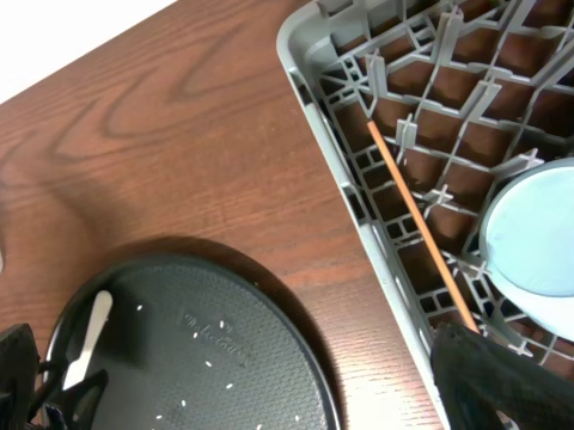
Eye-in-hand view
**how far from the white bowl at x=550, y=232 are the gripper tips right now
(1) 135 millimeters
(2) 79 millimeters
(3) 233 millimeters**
(3) 233 millimeters

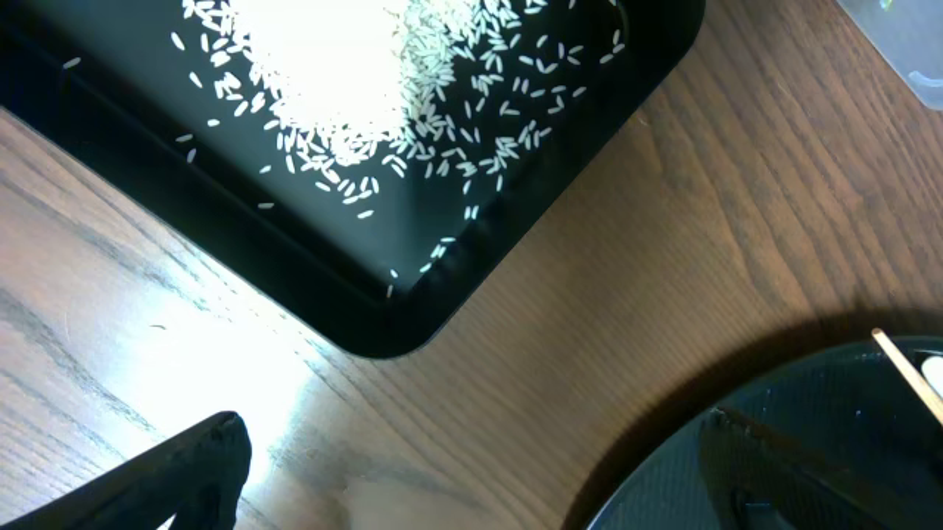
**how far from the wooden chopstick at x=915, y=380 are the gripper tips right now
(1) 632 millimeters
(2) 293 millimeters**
(2) 293 millimeters

